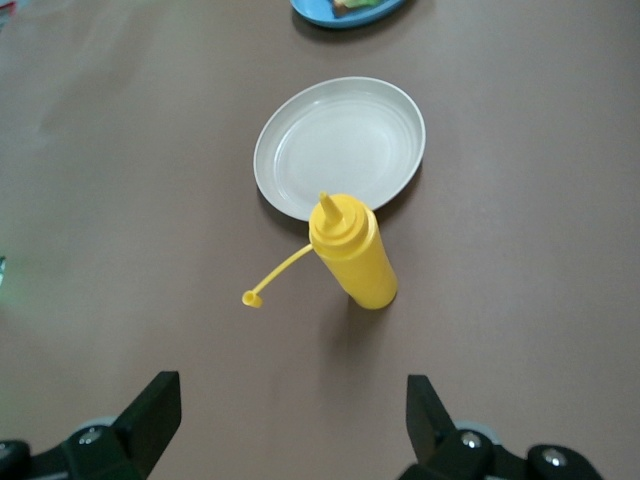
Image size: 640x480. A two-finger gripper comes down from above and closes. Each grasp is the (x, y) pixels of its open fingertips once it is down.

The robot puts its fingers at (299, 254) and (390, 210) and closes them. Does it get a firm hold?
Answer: Yes

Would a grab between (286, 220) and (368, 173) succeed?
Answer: No

